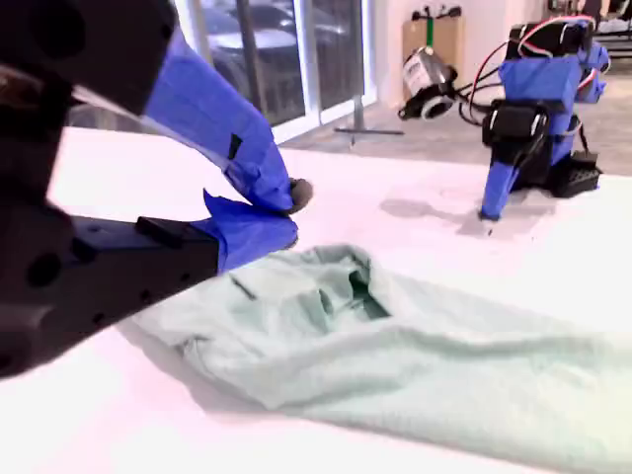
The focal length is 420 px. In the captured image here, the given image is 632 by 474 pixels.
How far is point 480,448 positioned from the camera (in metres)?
0.204

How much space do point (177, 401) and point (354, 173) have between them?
1.526 feet

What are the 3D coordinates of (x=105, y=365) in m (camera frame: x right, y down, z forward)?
(-0.147, 0.095, 0.274)

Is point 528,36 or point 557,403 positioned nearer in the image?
point 557,403

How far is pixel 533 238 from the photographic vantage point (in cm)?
41.4

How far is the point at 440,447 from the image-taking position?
210 mm

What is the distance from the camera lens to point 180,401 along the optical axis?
245 mm

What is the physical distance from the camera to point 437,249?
1.323 feet

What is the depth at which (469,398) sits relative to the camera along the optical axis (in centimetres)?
22.3

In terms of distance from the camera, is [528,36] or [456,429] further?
[528,36]

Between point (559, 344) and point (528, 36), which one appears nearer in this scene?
point (559, 344)

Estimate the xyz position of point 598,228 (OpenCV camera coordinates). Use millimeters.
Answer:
(256, 0, 426)

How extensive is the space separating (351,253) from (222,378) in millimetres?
146

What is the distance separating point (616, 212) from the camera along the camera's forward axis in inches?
18.21

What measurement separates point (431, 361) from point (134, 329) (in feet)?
0.679

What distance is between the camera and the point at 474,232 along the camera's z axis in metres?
0.434

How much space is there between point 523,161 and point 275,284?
0.262m

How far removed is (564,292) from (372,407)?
18.9cm

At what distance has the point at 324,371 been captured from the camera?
0.745ft

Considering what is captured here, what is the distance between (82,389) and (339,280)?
173mm

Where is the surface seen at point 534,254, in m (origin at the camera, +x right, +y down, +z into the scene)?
(0.176, 0.025, 0.386)
